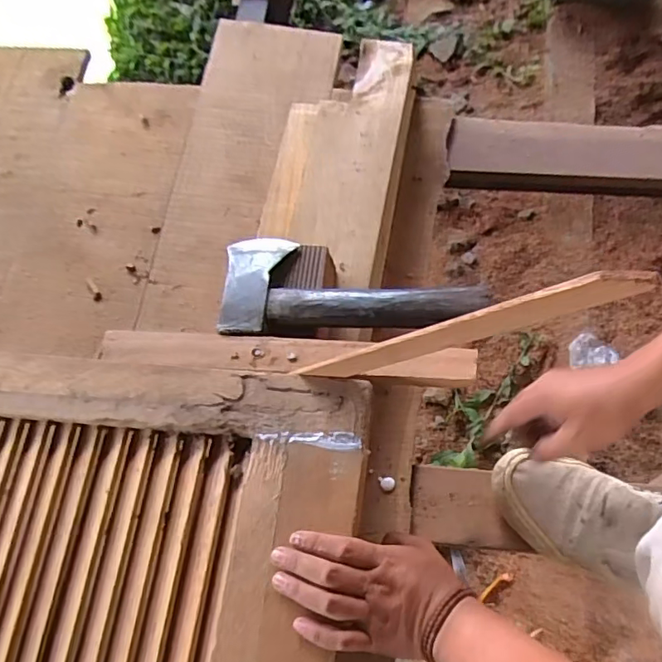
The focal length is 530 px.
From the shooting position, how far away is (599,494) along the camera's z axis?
1.644 ft

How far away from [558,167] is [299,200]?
14.09 inches

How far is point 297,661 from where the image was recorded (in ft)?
1.298

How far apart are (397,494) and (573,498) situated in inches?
7.65

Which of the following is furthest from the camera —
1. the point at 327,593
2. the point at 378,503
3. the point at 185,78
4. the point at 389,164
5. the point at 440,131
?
the point at 185,78

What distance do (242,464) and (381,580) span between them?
6.36 inches

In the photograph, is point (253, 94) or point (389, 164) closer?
point (389, 164)

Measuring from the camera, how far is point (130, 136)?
2.792 feet

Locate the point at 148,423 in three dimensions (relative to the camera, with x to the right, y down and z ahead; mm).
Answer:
(-162, 88, 507)

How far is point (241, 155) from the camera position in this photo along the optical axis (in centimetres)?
81.6

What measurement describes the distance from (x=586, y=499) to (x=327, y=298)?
0.340m

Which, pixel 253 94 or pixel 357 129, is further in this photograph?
pixel 253 94

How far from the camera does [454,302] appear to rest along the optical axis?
51.7 centimetres

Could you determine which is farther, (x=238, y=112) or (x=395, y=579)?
(x=238, y=112)

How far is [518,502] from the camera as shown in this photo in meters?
0.529

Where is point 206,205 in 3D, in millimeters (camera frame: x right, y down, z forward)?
(-162, -162, 793)

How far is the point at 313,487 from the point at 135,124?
2.082ft

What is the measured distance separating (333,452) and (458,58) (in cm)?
199.2

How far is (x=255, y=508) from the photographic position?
1.476ft

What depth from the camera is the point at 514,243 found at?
1632 millimetres

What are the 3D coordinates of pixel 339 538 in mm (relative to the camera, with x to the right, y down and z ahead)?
(8, 170, 415)

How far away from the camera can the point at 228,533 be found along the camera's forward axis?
1.477ft

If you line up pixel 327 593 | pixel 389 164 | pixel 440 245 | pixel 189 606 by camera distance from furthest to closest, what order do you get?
1. pixel 440 245
2. pixel 389 164
3. pixel 189 606
4. pixel 327 593
